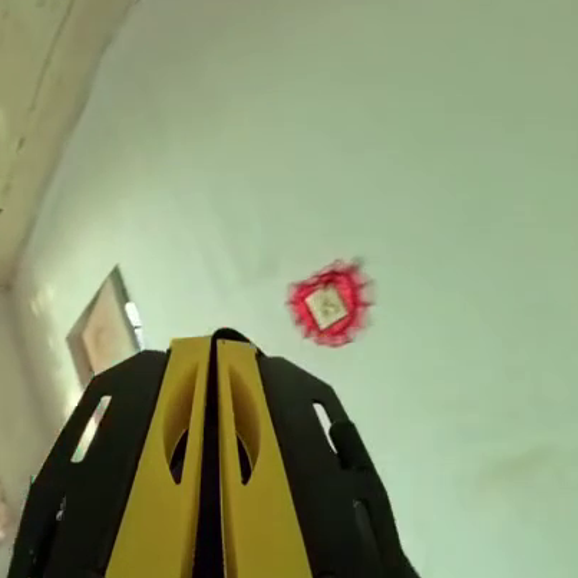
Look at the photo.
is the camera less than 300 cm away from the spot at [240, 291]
Yep.
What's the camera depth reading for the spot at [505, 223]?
113 cm.
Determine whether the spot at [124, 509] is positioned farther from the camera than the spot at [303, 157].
Nope.
